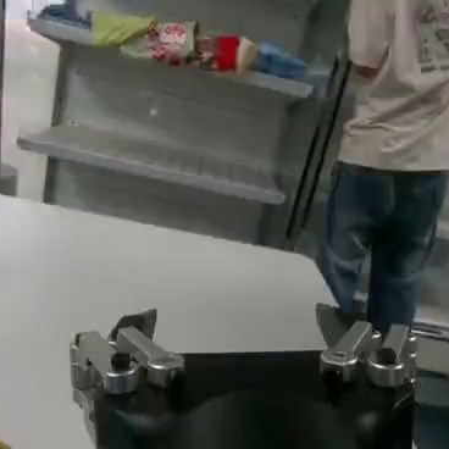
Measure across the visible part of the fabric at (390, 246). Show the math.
True span ≈ 33.2 cm
Opposite edges: (324, 233), (428, 255)
Span in pixels = √((428 − 324)² + (255 − 233)²) = 106 px
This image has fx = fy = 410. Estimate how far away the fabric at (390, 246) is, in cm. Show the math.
Distance from the camera = focal length × true span ÷ span in pixels = 410 × 33.2 ÷ 106 = 128.4 cm
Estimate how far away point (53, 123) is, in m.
1.64
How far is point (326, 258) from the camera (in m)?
1.27
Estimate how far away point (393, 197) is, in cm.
117.3
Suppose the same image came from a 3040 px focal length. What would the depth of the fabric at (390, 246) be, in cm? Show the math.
Distance from the camera = focal length × true span ÷ span in pixels = 3040 × 33.2 ÷ 106 = 952.2 cm
